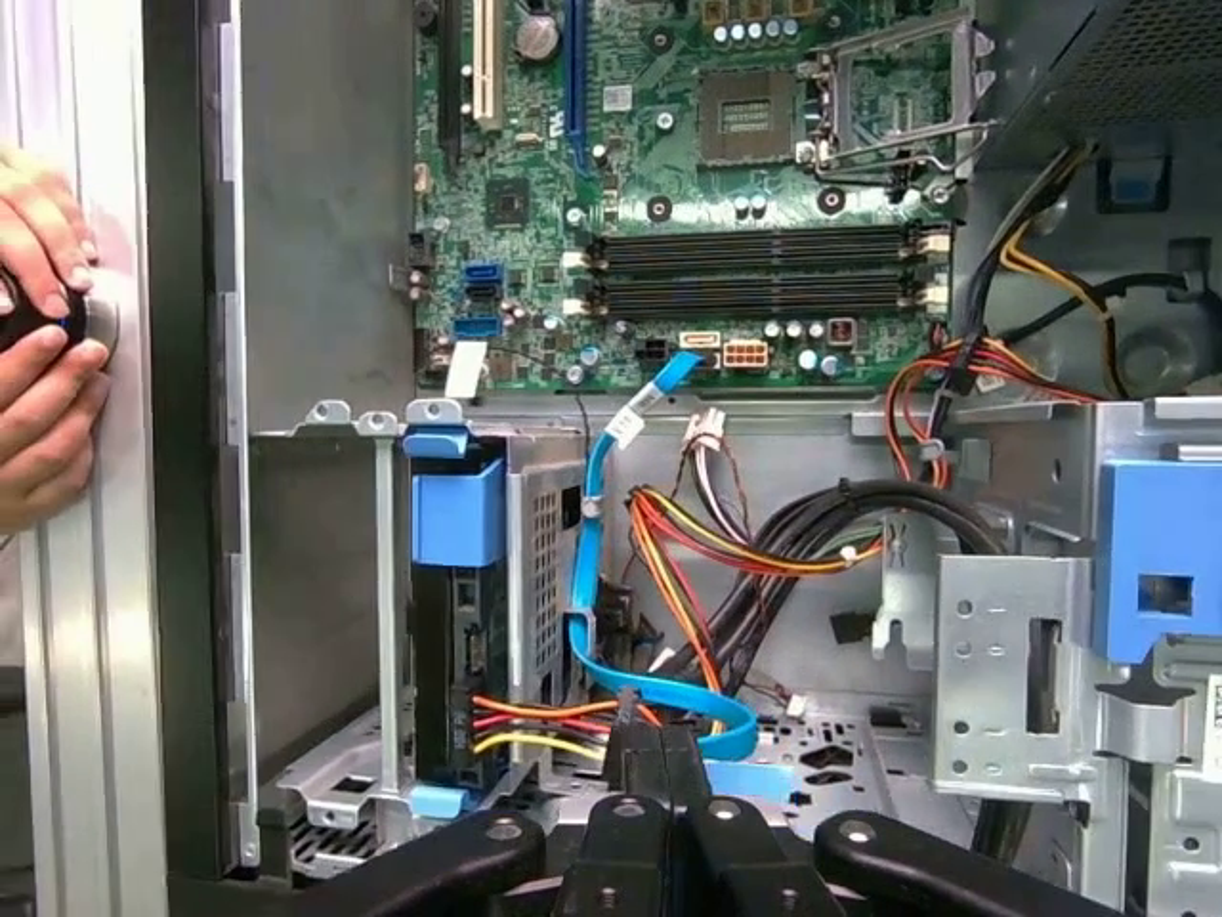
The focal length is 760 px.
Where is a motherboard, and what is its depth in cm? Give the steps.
Position in the image: (631, 205)
Edge pixels: (415, 195), (949, 195)
Size in the image = 949 − 415 = 534 px
True size ≈ 24.1 cm
Distance from the camera = focal length × true size ÷ size in the image = 760 × 24.1 ÷ 534 = 34.3 cm
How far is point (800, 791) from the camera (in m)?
0.276
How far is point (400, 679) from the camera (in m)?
0.230
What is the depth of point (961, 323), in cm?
31.1
